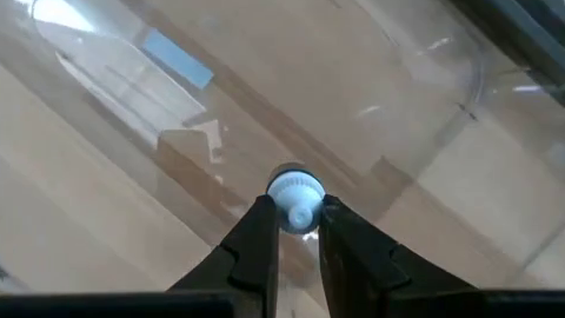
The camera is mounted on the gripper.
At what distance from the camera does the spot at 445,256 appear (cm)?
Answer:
It's roughly 17.7 centimetres from the lens.
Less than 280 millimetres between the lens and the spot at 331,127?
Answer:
Yes
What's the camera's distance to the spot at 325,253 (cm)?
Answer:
The spot at 325,253 sits about 9.2 centimetres away.
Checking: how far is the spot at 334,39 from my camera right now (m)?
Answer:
Depth: 0.162 metres.
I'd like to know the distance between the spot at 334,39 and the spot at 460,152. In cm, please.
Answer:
That's roughly 7.4 centimetres.
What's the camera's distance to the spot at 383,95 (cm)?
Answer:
Depth: 16.7 centimetres.
